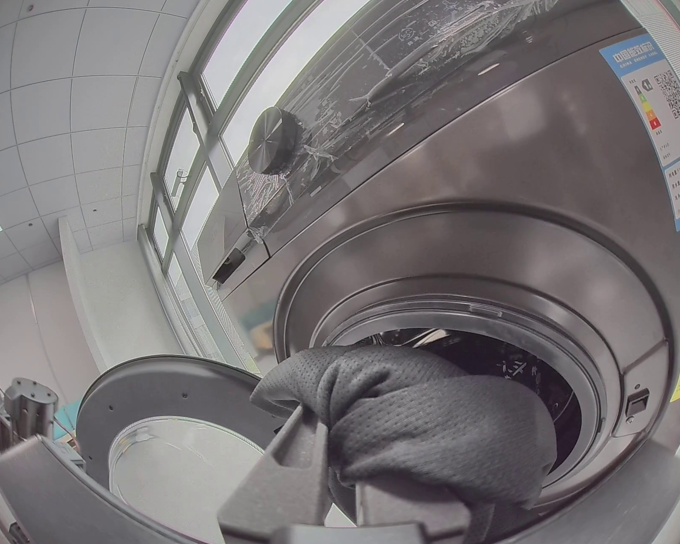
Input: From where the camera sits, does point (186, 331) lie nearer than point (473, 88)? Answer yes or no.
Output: No.
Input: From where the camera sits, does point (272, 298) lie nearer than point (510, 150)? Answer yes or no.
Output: No.
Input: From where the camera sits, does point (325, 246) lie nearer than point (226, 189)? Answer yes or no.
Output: Yes.
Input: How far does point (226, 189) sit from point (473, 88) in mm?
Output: About 278 millimetres.
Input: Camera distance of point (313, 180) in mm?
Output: About 164 millimetres.
